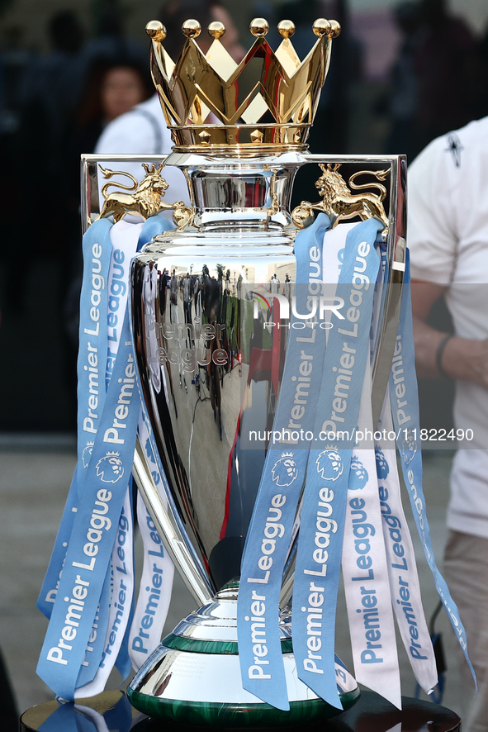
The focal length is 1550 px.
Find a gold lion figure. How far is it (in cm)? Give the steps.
Pixel: (343, 198)
Endpoints: (294, 209), (386, 191)
Size in the image = √((386 - 294)² + (209 - 191)²) = 94 px
True size ≈ 13.9 cm
Depth = focal length · true size / size in the image = 1550 · 13.9 / 94 = 229.2 cm
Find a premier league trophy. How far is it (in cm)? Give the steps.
Pixel: (235, 346)
Endpoints: (210, 723), (260, 19)
Size in the image = √((260 - 210)² + (723 - 19)²) = 706 px
True size ≈ 102.4 cm
Depth = focal length · true size / size in the image = 1550 · 102.4 / 706 = 224.8 cm
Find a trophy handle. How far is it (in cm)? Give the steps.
Pixel: (392, 260)
Endpoints: (283, 607), (376, 158)
Size in the image = √((376 - 283)² + (607 - 158)²) = 459 px
True size ≈ 68.2 cm
Depth = focal length · true size / size in the image = 1550 · 68.2 / 459 = 230.3 cm
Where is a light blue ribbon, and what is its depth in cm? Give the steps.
Pixel: (278, 491)
Endpoints: (253, 693), (324, 214)
Size in the image = √((324 - 253)² + (693 - 214)²) = 484 px
True size ≈ 69.8 cm
Depth = focal length · true size / size in the image = 1550 · 69.8 / 484 = 223.5 cm
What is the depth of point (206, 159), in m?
2.260
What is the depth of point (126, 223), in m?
2.430
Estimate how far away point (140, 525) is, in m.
2.498
